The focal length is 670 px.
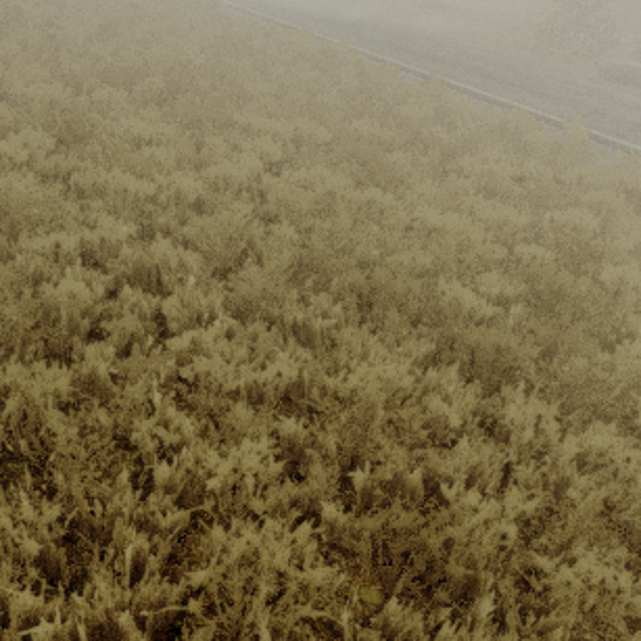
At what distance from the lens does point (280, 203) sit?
771 centimetres

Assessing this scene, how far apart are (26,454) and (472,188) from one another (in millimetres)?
7594

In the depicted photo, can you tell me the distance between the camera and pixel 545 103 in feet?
52.8

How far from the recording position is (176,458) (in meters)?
4.08

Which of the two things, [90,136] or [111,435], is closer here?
[111,435]

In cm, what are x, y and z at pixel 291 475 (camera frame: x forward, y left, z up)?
(465, 22, -103)

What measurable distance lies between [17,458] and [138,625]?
1.50 meters

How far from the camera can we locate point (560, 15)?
24.8 m

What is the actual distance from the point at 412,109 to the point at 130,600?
421 inches

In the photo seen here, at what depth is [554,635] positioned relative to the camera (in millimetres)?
3668

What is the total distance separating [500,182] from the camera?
953 cm

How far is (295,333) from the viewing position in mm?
6035

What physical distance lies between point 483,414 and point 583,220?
4.49m

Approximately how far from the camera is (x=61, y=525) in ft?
12.8

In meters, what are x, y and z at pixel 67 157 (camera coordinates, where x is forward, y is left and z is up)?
(8.00, 3.20, 2.07)

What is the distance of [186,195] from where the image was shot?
7313mm

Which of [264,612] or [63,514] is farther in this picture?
[63,514]

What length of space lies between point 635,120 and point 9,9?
14889 mm

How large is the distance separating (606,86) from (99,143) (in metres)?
16.3

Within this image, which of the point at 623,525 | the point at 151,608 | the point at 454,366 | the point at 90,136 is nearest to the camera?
the point at 151,608

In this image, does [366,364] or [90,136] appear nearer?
[366,364]

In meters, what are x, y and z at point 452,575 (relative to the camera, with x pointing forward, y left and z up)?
(3.72, -0.67, -1.32)

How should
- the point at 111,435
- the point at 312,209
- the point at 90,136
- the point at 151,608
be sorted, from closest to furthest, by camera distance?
the point at 151,608, the point at 111,435, the point at 312,209, the point at 90,136
